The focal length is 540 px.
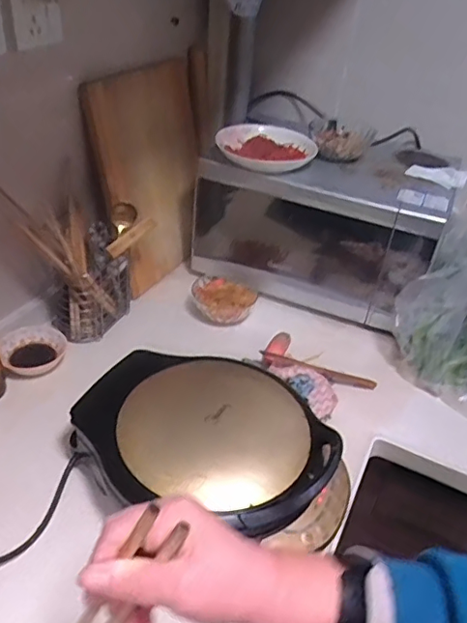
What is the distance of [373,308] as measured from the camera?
102.9cm

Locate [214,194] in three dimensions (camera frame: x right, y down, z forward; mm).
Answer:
(-47, -287, 1332)

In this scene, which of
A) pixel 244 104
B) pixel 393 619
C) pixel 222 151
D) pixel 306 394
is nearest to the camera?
pixel 393 619

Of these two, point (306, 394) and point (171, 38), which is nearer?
point (306, 394)

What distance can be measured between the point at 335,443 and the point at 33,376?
1.584 feet

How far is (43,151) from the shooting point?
851 millimetres

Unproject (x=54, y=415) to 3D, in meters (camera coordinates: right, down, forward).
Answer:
(-0.266, 0.155, 0.808)

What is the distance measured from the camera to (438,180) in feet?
3.288

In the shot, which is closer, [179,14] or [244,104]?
[179,14]

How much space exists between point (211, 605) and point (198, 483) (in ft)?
1.032

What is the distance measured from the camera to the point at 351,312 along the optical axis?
41.77 inches

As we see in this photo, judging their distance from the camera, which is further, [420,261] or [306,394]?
[420,261]

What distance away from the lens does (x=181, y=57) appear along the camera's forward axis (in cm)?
106.0

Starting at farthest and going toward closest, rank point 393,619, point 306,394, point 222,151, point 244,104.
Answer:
point 244,104
point 222,151
point 306,394
point 393,619

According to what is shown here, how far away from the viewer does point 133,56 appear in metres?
0.984

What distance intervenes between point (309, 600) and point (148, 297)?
810mm

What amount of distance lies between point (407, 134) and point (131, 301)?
662mm

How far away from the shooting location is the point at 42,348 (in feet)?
2.941

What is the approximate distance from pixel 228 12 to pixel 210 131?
227 mm

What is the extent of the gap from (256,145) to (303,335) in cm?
37.1

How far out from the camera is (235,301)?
103.8cm

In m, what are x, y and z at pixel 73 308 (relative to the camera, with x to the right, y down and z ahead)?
(-0.270, -0.005, 0.920)

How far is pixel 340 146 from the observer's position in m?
0.988
